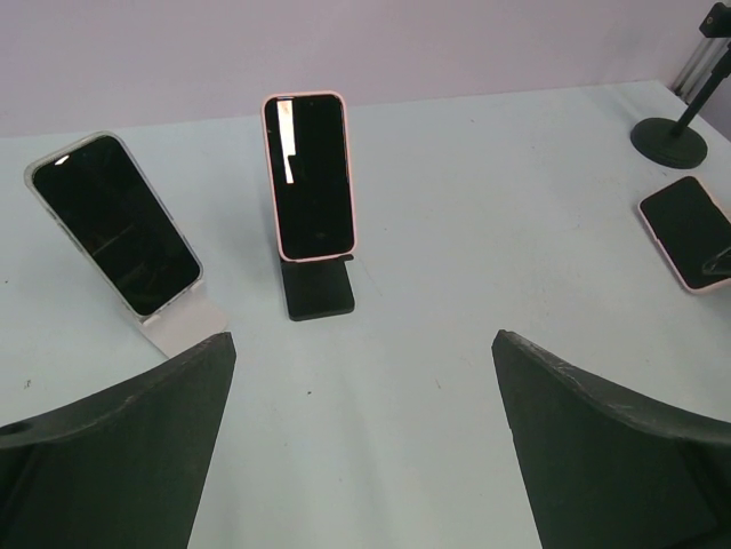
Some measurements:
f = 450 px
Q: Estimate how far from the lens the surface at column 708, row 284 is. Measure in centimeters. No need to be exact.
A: 52
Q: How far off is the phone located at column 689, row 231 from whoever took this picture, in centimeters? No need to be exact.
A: 55
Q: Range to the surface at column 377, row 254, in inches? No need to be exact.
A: 21
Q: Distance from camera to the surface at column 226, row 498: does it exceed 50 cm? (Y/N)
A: N
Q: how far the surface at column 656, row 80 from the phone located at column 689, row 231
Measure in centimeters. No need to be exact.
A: 43
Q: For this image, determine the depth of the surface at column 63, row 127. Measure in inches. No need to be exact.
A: 23
